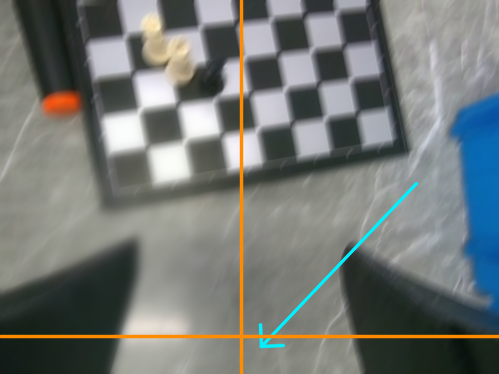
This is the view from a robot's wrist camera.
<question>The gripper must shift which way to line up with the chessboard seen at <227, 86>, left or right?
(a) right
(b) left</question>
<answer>b</answer>
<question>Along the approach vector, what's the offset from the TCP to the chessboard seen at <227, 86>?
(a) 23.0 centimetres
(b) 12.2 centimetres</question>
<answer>a</answer>
